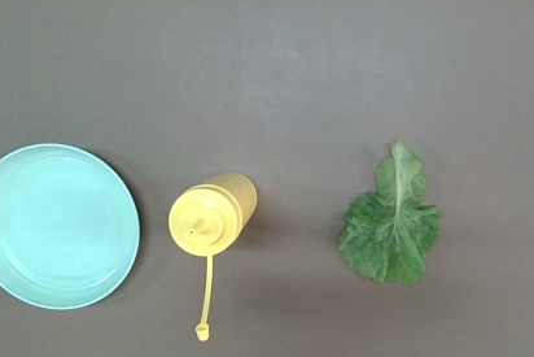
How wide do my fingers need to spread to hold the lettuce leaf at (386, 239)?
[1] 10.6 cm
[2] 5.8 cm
[1] 10.6 cm
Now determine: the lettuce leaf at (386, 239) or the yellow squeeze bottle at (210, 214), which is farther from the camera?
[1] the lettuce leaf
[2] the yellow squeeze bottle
[1] the lettuce leaf
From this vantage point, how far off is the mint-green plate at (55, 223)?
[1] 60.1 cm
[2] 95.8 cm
[1] 60.1 cm
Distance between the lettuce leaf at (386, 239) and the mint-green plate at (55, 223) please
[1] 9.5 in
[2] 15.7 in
[2] 15.7 in
